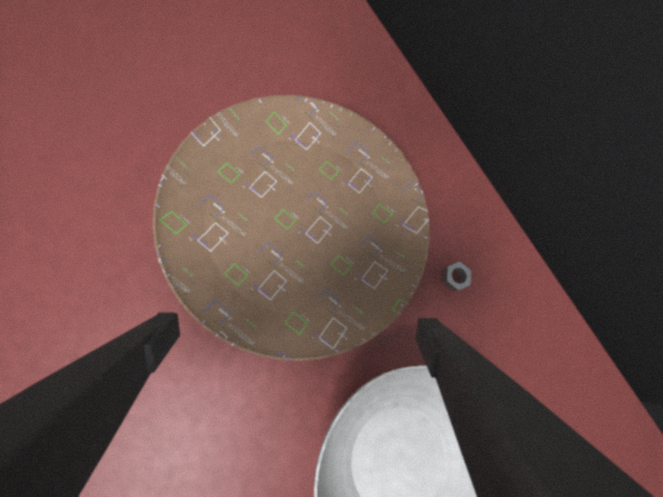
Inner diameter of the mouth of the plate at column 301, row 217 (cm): 19.0
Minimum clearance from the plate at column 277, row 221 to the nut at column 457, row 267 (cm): 2.2
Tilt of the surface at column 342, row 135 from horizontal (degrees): 22
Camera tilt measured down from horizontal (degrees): 73
